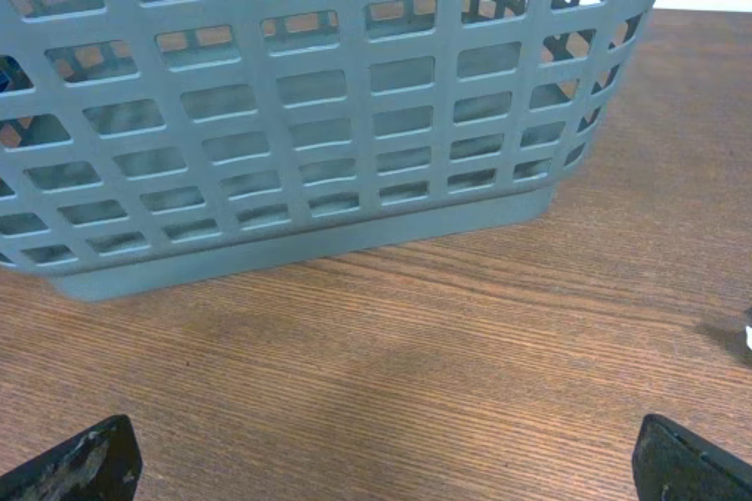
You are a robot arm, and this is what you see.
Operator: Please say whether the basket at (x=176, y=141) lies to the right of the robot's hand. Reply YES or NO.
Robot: NO.
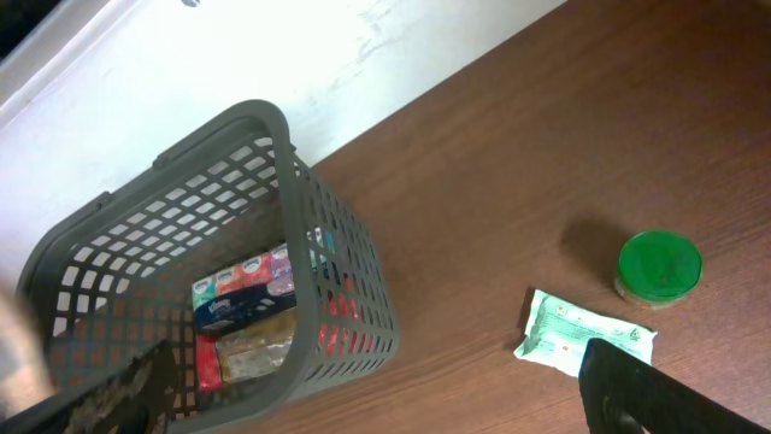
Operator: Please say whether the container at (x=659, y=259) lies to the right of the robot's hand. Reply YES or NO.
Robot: YES.
